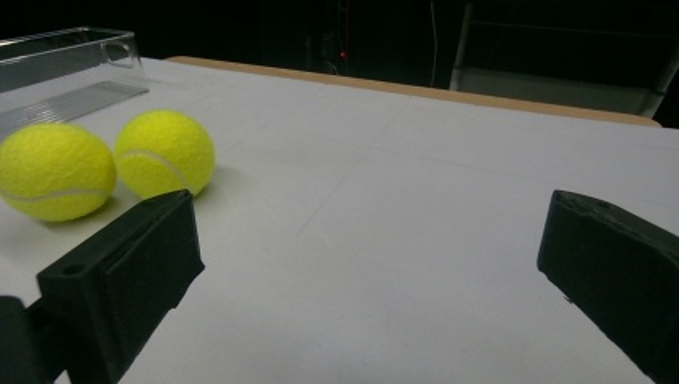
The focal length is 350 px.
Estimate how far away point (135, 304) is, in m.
0.066
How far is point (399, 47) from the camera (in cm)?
142.6
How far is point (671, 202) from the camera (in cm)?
26.2
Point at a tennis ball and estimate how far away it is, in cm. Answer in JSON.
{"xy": [58, 165], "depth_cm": 21.1}
